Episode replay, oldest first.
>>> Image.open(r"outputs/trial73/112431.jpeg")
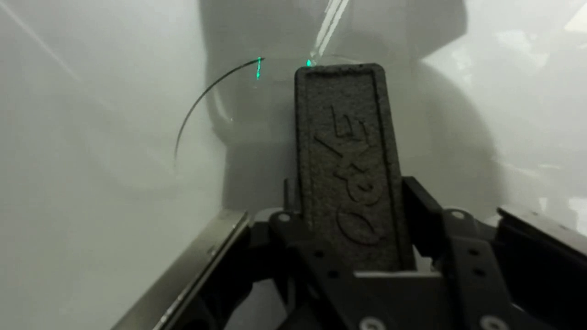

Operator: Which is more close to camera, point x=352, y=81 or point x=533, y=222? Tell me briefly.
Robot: Going with point x=533, y=222.
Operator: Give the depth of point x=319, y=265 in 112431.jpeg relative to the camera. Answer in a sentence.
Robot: The camera is 90 mm from point x=319, y=265 in 112431.jpeg.
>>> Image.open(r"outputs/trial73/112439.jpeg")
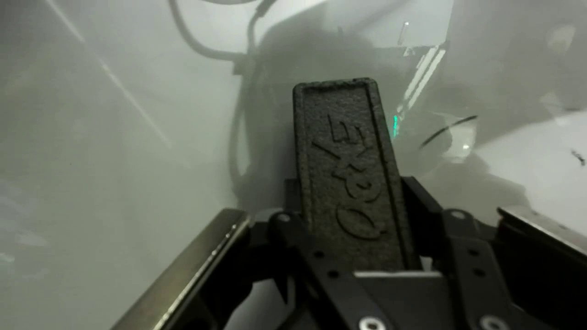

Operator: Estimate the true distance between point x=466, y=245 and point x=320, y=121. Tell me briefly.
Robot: Close to 95 mm.
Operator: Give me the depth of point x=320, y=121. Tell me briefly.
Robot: Somewhere near 174 mm.
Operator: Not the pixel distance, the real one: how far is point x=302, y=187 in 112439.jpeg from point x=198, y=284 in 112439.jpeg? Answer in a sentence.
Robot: I get 74 mm.
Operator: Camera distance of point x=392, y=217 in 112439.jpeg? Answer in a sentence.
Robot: That's 146 mm.
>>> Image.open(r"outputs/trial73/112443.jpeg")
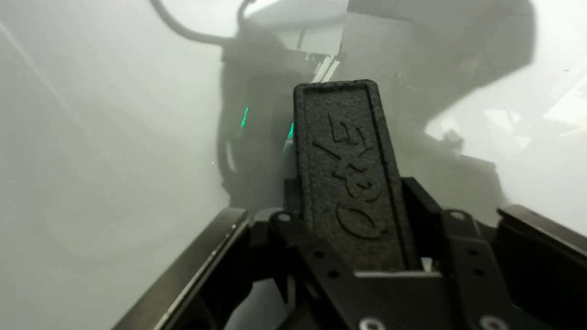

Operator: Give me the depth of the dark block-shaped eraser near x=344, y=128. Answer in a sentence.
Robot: That's 174 mm.
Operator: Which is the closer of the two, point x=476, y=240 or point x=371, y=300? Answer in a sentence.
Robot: Point x=371, y=300 is nearer the lens.
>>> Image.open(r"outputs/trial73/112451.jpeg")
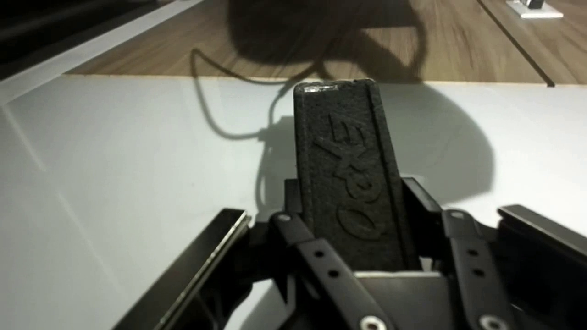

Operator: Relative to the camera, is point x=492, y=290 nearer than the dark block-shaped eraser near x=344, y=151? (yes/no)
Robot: Yes.
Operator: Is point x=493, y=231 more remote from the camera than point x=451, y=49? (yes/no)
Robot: No.
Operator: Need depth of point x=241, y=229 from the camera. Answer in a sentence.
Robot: Its depth is about 114 mm.
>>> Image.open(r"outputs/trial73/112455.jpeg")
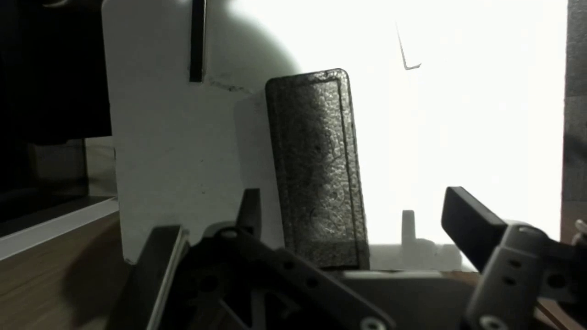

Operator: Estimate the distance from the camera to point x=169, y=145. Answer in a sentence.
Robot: The depth is 247 mm.
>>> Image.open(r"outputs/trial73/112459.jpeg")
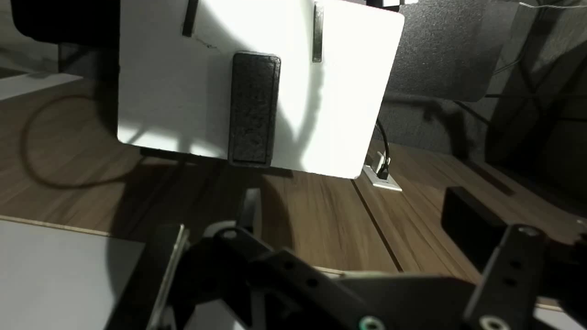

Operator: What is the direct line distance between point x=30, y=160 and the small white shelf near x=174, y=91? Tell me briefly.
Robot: Roughly 389 mm.
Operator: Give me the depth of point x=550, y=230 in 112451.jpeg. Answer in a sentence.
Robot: It's roughly 114 mm from the lens.
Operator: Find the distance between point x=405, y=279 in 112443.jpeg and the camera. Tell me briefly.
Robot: Looks like 94 mm.
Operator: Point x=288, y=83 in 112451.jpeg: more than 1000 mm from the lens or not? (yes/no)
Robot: No.
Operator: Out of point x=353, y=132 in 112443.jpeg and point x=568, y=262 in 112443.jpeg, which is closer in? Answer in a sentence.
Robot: Point x=568, y=262 in 112443.jpeg sits closer.
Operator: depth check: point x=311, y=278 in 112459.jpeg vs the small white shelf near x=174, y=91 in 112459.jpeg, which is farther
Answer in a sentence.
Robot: It would be the small white shelf near x=174, y=91 in 112459.jpeg.
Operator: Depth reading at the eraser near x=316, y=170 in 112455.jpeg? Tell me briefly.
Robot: Close to 208 mm.
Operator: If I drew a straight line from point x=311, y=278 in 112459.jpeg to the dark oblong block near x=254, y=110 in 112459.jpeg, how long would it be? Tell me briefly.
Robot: Somewhere around 311 mm.
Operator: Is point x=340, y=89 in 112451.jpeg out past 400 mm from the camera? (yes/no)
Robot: No.
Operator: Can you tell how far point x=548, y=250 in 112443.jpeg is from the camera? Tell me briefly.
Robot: 105 mm.
